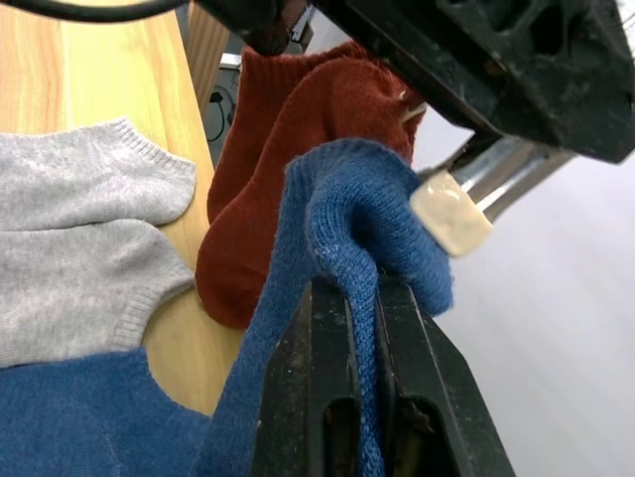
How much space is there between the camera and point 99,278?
22.0 centimetres

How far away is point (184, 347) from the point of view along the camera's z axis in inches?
8.93

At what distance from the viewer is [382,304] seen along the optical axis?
0.075 metres

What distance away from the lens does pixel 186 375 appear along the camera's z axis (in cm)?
21.9

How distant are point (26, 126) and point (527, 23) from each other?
30.4cm

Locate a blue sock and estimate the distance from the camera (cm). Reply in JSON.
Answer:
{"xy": [343, 214], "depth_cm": 8.4}

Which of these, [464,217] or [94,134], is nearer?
[464,217]

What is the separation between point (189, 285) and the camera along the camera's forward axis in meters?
0.247

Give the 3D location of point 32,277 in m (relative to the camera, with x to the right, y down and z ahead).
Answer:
(-0.154, 0.023, 0.205)

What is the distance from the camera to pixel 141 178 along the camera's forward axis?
0.865 ft

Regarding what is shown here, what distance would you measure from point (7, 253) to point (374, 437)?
0.721 ft

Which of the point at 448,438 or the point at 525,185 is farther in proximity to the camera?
the point at 525,185

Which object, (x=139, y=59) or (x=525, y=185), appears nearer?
(x=525, y=185)

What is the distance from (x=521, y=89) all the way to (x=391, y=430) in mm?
63

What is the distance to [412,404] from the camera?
59 millimetres

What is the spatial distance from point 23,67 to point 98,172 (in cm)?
12.0

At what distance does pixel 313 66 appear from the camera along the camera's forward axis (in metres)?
0.149

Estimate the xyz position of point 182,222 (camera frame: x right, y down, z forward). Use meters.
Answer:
(-0.096, -0.009, 0.270)
